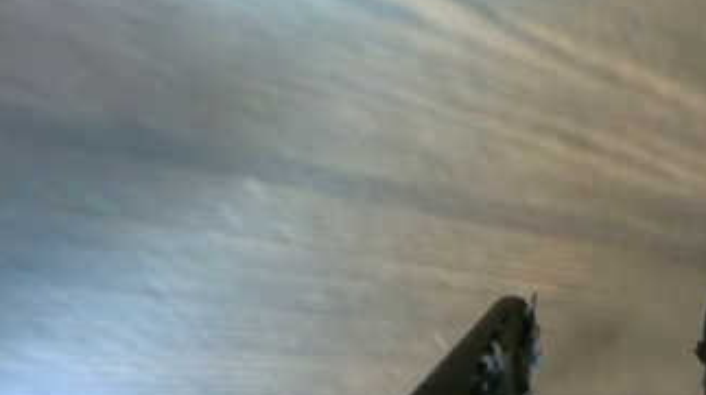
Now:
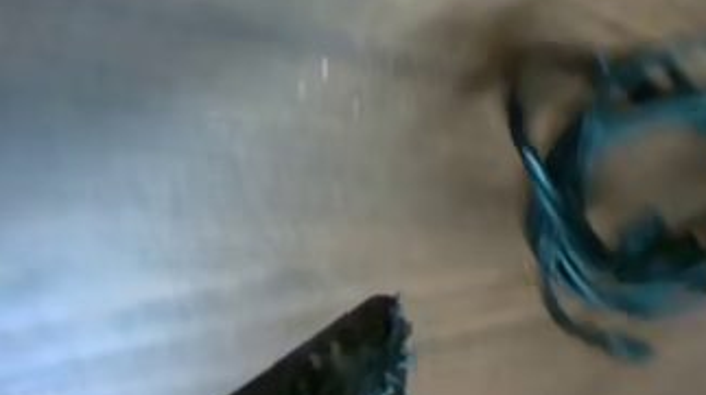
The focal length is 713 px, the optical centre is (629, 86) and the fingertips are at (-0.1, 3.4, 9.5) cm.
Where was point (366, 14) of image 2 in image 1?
[297, 133]
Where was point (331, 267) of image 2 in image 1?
out of view
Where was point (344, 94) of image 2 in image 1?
[282, 219]
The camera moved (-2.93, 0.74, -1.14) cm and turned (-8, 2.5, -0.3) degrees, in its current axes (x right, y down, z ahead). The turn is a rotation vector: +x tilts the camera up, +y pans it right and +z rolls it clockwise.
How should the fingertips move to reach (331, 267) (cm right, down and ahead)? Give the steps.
Match in image 1: out of view, so can't triangulate
Depth ≈ 26.9 cm
Right of the camera = (x - centre x) × depth / focal length = (331 - 629) × 26.9 / 713 = -11.2 cm
Down from the camera = (y - centre y) × depth / focal length = (267 - 86) × 26.9 / 713 = 6.8 cm
Offset = (right, down, depth) - fingertips = (-11.2, 6.8, 26.9) - (-0.1, 3.4, 9.5) = (-11.1, 3.4, 17.4) cm
Would the fingertips close on that exact spot? no
